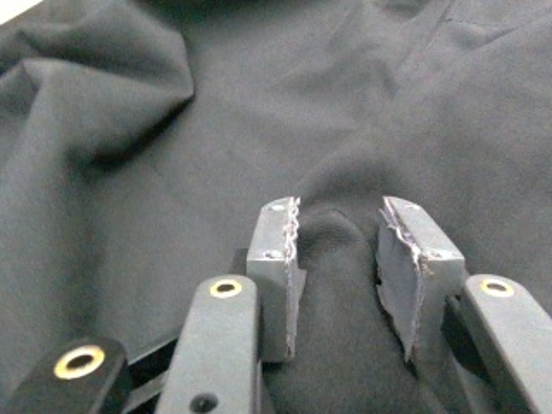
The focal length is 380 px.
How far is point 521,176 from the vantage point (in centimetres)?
13.4

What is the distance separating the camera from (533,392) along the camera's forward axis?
0.156 feet

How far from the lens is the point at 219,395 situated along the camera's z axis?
0.050m

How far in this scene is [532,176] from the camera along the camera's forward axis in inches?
5.27

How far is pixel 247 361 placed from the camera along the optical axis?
5.4cm

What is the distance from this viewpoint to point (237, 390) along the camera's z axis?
0.163 ft

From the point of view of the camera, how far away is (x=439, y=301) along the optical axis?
7.7 centimetres
